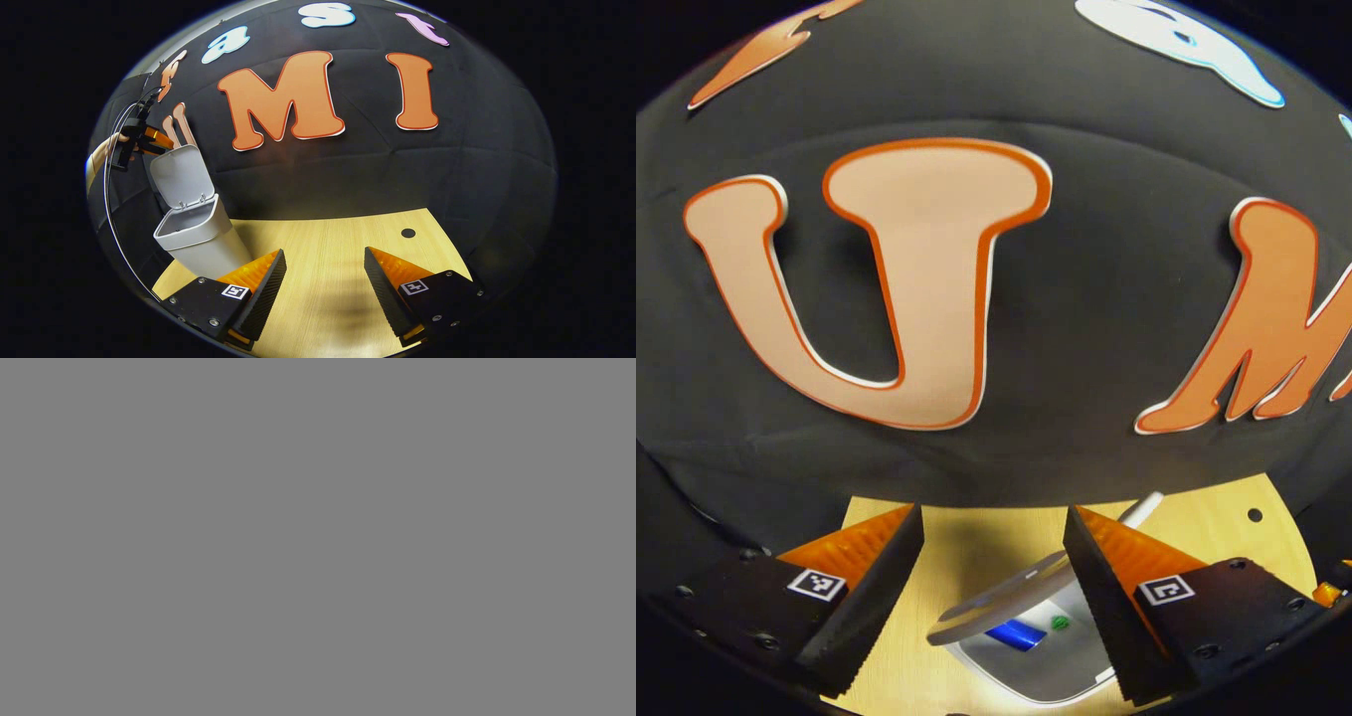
The camera's distance to point column 419, row 284 comes out to 5.9 cm.
Point column 371, row 268 is at a depth of 11.8 cm.
Looking through the camera, point column 383, row 282 is about 8.1 cm away.
Point column 239, row 97 appears at a camera distance of 42.5 cm.
The camera sees point column 256, row 272 at a depth of 9.6 cm.
